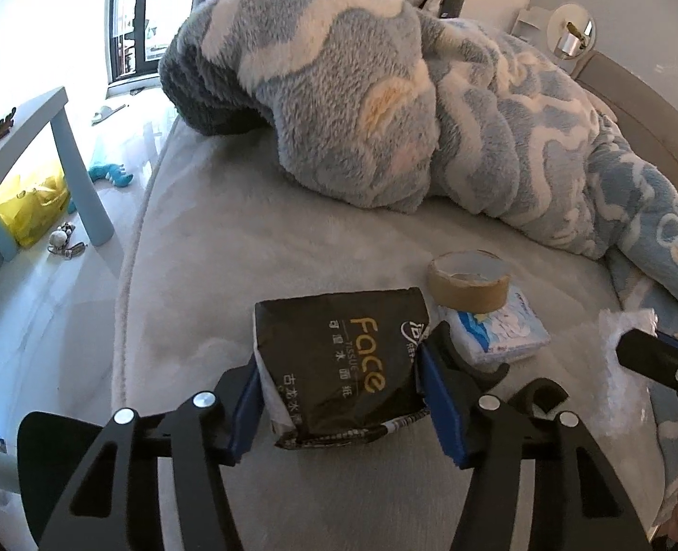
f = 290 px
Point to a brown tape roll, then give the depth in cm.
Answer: (x=466, y=282), 14.9 cm
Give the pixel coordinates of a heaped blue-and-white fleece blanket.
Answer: (x=395, y=96)
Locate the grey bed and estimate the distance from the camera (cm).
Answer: (x=205, y=325), 13.2 cm
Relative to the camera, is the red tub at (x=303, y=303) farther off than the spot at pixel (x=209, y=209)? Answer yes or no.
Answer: There isn't a red tub in this view.
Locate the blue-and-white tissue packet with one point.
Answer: (x=505, y=330)
